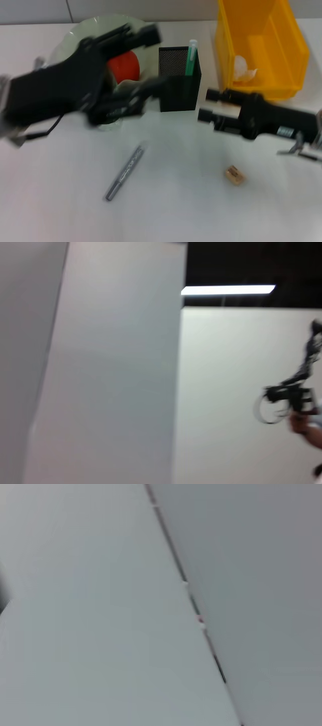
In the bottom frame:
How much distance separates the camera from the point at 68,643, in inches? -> 34.1 inches.
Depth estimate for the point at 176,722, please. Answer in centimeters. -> 90.4 centimeters.
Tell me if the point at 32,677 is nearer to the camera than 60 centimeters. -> No.
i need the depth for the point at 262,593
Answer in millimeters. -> 779 millimeters.
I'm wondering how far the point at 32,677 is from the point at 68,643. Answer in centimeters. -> 7.1 centimeters.
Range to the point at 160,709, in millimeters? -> 899 millimeters.
